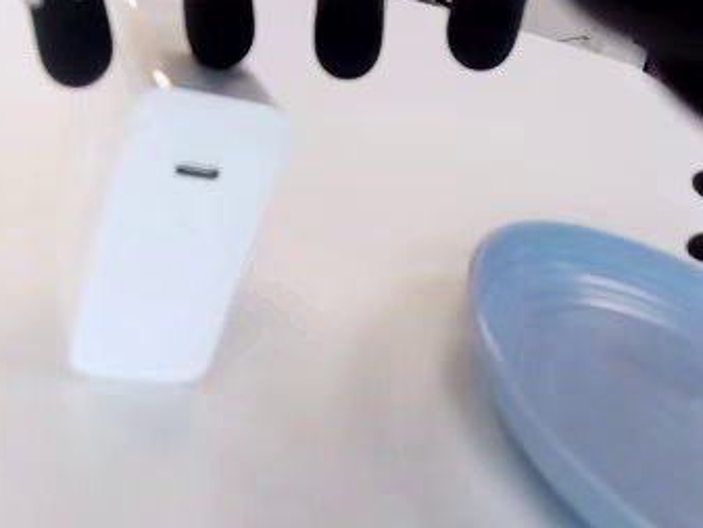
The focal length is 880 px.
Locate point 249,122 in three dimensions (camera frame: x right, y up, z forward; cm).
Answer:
(-1.7, 2.3, 14.0)

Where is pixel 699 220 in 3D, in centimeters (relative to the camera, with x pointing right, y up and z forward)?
(18.1, 2.5, 42.2)

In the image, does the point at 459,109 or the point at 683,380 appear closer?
the point at 683,380

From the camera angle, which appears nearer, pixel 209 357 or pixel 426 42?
pixel 209 357

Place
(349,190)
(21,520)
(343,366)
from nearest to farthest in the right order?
1. (21,520)
2. (343,366)
3. (349,190)

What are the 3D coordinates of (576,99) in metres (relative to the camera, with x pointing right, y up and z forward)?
(0.154, 0.114, 0.573)

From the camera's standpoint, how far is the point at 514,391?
17.4cm

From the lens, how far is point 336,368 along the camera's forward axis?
193 mm

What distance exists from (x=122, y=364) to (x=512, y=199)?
0.675 ft

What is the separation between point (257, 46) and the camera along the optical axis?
38.7 centimetres

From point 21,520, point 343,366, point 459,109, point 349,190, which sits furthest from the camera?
point 459,109

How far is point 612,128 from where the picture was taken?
533 mm

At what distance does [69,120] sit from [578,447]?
0.567 ft

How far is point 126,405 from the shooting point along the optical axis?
0.518 ft

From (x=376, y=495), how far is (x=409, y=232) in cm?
12.2

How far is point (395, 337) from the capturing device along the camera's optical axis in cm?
21.4

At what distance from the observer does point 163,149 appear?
0.456 ft

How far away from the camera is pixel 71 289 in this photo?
6.49 inches

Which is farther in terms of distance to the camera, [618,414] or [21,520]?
[618,414]

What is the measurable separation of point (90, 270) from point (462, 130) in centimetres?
26.5

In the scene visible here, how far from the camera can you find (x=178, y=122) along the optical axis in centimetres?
13.6

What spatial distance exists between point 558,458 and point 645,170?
1.121 feet

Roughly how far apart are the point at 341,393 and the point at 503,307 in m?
0.056
